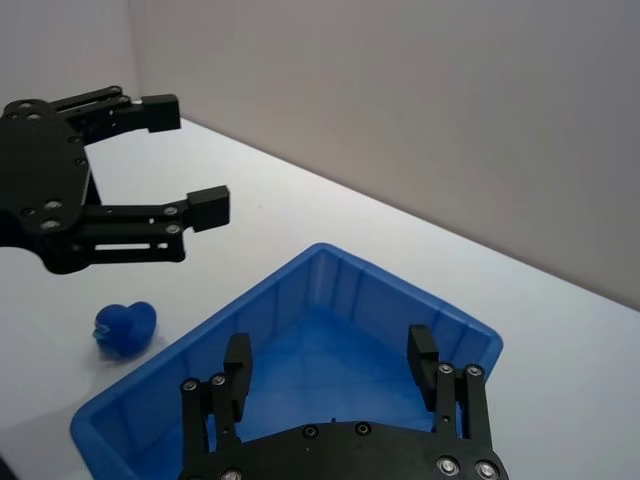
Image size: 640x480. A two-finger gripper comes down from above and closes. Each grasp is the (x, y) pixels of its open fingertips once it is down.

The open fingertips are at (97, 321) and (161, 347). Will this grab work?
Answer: Yes

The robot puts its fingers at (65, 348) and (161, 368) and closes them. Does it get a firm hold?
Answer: No

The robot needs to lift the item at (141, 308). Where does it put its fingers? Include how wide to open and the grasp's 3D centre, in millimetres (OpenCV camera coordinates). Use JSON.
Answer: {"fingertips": [[92, 319], [158, 358]], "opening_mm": 76, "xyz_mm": [-161, 81, 326]}

